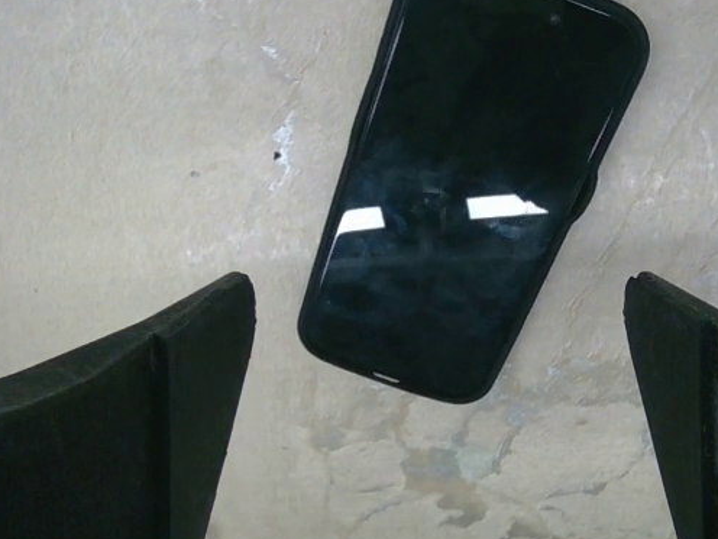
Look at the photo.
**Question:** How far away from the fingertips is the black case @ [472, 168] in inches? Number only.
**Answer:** 2

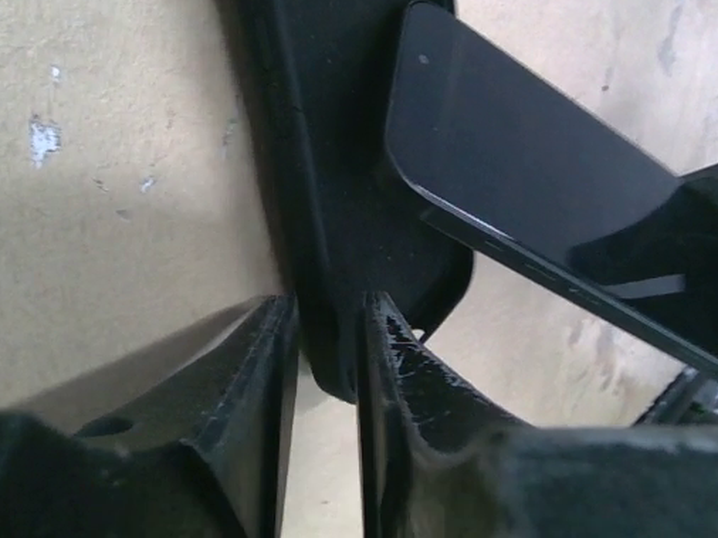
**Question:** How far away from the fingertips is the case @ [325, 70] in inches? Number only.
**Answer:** 2

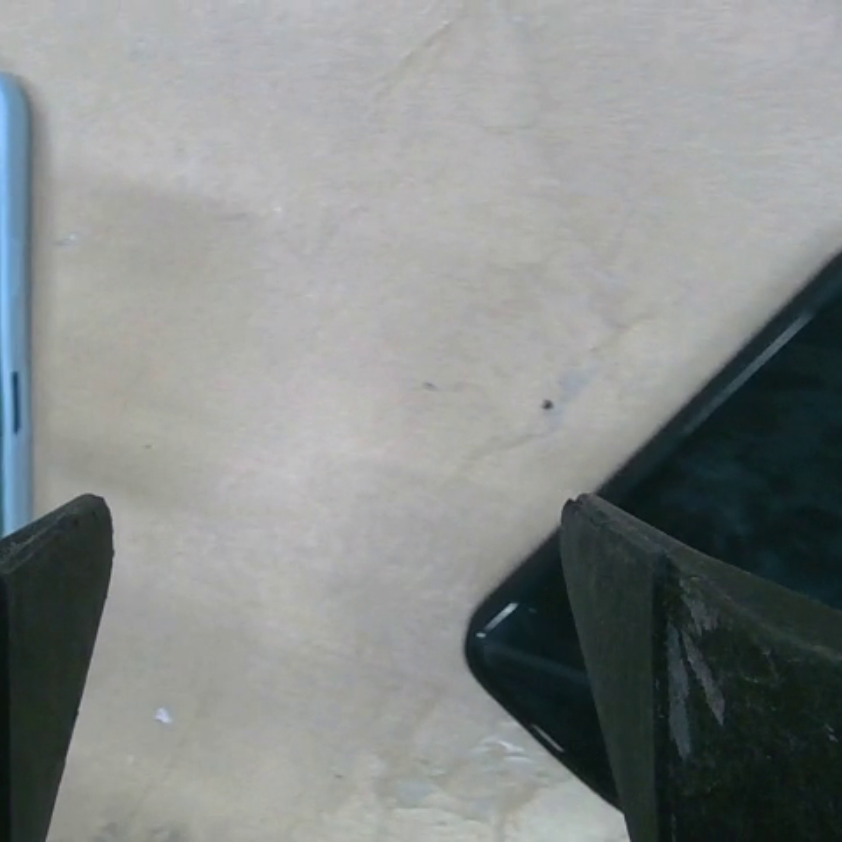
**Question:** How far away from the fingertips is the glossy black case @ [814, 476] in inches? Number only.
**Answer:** 5

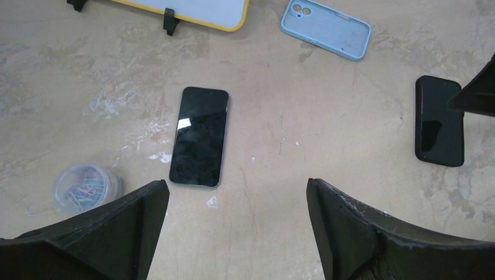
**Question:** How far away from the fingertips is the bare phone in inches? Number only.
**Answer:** 9

